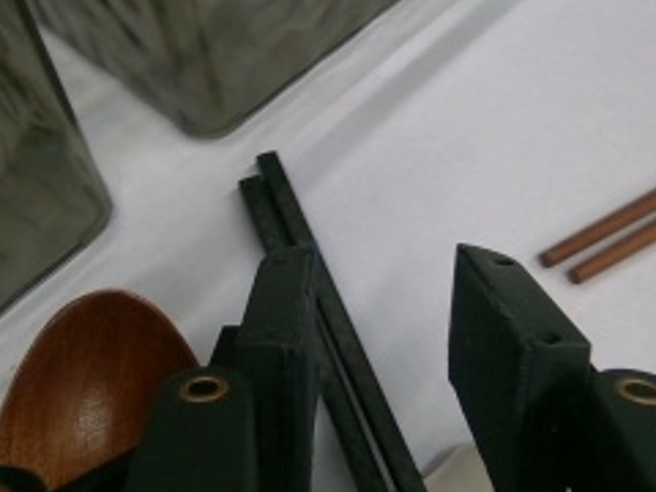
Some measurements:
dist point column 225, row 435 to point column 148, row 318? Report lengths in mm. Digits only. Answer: 57
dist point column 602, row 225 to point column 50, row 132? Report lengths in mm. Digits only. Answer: 135
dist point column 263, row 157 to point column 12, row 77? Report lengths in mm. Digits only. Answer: 69
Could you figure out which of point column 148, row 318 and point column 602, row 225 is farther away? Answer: point column 602, row 225
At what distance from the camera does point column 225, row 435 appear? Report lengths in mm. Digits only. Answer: 60
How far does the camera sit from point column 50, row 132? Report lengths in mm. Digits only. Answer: 120
